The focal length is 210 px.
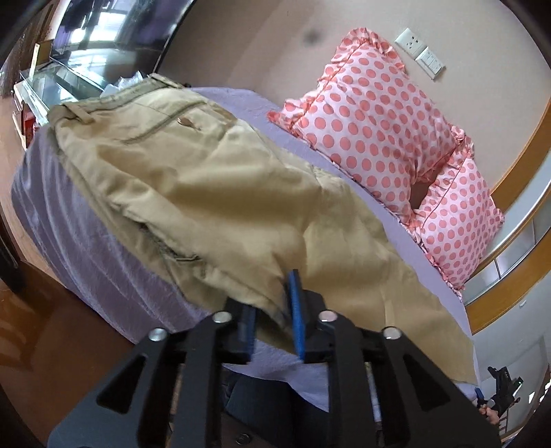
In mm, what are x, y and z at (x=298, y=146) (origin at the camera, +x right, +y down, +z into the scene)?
(47, -153, 394)

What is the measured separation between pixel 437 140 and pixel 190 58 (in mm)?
878

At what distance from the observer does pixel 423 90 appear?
0.447 m

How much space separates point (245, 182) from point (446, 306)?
1.976 ft

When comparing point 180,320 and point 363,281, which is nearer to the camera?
point 180,320

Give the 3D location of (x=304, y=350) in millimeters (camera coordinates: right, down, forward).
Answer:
(11, 44, 65)

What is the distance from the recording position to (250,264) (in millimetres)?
104

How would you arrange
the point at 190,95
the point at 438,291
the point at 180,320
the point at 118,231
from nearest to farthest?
the point at 118,231, the point at 180,320, the point at 190,95, the point at 438,291

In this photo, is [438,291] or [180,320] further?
[438,291]

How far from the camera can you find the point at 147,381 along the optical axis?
0.133 feet

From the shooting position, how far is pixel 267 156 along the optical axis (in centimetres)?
19.1

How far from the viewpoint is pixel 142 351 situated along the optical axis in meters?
0.054

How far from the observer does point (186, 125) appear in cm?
16.4

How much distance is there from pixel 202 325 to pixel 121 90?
24.6 centimetres

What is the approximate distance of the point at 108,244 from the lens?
0.120 meters

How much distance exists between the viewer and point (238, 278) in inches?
3.77

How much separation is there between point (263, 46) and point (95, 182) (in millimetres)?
695
